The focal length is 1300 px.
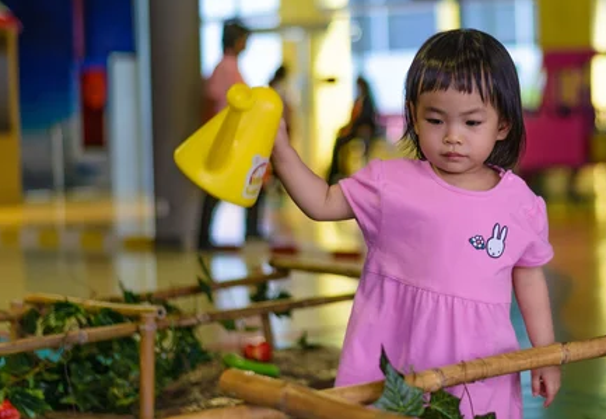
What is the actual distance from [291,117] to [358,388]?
8925mm

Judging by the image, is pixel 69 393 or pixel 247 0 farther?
pixel 247 0

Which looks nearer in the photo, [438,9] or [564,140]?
[564,140]

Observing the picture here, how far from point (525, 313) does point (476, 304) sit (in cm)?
17

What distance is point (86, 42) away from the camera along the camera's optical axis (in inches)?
767

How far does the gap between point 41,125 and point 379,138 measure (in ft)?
18.5

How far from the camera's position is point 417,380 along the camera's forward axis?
6.91ft

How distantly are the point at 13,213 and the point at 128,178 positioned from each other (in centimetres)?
456

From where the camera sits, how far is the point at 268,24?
23.5m

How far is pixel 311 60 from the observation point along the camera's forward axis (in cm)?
1994

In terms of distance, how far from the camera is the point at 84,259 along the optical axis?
9168 mm

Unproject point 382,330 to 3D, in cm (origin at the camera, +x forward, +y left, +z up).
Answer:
(253, -16, -24)

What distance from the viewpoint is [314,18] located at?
23526mm

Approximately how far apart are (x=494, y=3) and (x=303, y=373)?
18.6 metres

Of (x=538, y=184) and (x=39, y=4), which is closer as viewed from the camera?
(x=538, y=184)

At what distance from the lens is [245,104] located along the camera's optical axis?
230cm

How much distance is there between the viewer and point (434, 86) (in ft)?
7.85

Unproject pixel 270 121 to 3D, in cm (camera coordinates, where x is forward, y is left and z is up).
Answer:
(233, 6, 16)

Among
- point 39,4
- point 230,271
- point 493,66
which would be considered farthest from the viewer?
point 39,4

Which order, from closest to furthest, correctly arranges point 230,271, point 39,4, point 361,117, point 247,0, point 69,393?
point 69,393 < point 230,271 < point 361,117 < point 39,4 < point 247,0

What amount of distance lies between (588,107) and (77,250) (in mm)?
6126

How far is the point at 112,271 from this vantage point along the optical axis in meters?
8.30

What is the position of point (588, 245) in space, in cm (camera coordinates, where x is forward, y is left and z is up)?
(916, -203, -26)
